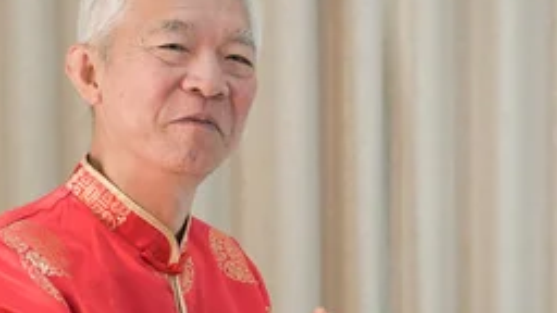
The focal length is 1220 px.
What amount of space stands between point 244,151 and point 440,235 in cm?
51

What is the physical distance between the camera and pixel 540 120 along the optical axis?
293 centimetres

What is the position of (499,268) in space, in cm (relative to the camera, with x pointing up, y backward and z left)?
(-27, -290, -53)

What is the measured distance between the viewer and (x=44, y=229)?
1.58 metres

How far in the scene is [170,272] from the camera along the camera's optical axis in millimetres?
1672

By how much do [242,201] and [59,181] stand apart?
42 centimetres

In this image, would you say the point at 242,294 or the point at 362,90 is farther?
the point at 362,90

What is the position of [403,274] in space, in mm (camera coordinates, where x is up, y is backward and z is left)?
(-286, -2943, -301)

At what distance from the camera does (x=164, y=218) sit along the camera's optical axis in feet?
5.51

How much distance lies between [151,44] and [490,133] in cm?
150

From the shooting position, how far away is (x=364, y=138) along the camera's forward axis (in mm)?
2897

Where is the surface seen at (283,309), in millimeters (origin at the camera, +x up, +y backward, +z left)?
(-361, -2881, -12)

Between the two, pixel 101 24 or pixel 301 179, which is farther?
pixel 301 179

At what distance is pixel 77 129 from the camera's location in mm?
2914

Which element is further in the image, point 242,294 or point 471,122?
point 471,122

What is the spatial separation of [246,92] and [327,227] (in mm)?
1320

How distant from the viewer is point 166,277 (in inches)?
65.6

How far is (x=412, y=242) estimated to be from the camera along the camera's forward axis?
9.62ft

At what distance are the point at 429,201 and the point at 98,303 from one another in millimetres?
1475

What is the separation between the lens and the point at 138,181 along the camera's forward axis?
5.47ft

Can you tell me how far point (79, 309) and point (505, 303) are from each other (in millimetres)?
1578
